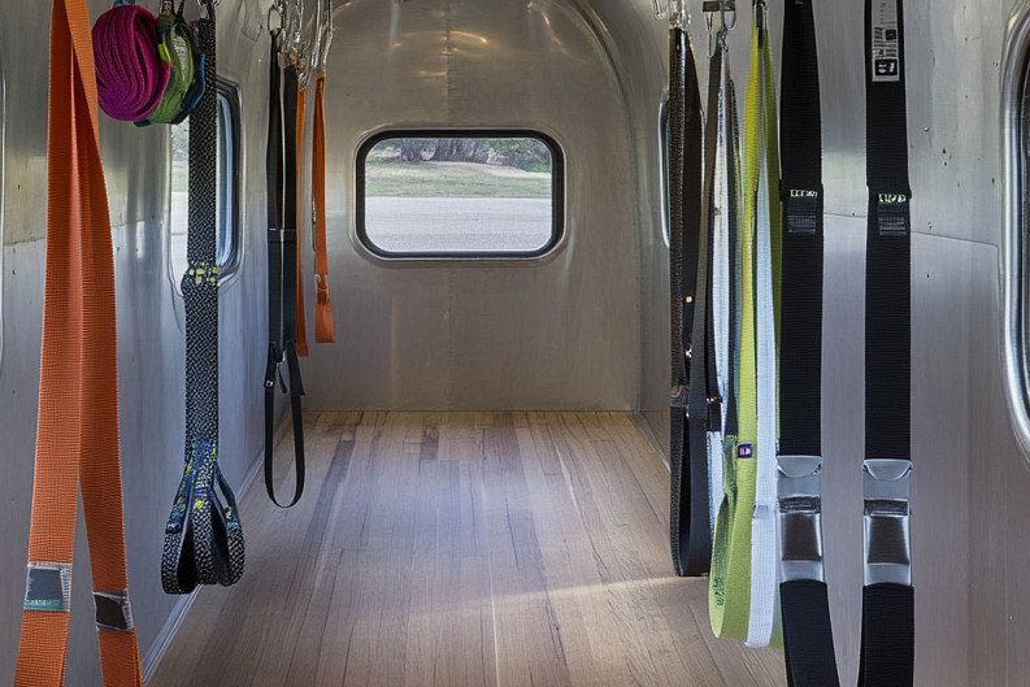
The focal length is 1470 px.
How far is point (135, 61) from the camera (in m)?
2.975
